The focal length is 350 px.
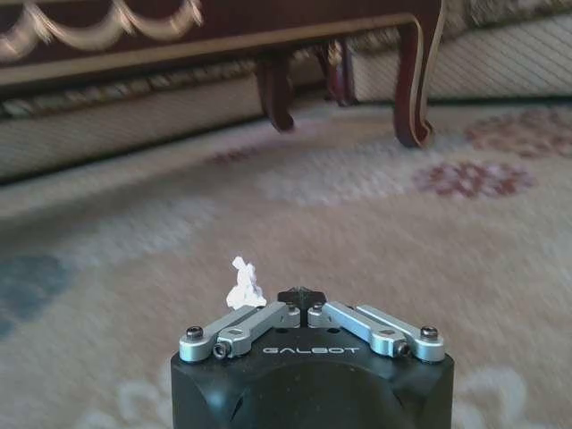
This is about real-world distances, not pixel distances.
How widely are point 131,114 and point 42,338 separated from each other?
1.33 metres

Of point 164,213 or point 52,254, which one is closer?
point 52,254

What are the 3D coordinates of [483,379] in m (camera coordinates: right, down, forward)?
(0.167, 0.134, 0.286)

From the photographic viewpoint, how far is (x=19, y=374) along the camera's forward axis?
389mm

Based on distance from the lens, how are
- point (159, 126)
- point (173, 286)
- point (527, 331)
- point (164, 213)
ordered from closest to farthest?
point (527, 331) → point (173, 286) → point (164, 213) → point (159, 126)

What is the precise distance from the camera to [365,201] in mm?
666

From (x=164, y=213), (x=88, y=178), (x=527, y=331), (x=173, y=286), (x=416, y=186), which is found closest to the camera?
(x=527, y=331)

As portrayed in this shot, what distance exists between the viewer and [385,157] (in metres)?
0.90

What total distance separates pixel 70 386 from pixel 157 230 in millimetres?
390

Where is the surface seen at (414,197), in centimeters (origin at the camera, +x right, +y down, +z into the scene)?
(24.5, -3.5, 64.4)

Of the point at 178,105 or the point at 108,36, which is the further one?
the point at 178,105

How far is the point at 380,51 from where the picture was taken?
1518 mm

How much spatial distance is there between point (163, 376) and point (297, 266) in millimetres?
223

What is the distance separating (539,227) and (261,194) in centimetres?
52.6

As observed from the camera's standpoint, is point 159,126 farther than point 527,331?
Yes

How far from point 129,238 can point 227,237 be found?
0.22 metres

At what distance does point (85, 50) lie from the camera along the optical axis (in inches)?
19.87

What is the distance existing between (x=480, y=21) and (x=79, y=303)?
1.36 metres

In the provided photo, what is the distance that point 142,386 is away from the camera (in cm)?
34.3

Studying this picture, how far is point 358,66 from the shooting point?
165.3 centimetres

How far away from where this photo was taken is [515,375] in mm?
284

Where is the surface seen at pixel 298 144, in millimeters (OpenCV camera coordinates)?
(59, -256, 1240)

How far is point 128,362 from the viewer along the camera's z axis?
0.38 m
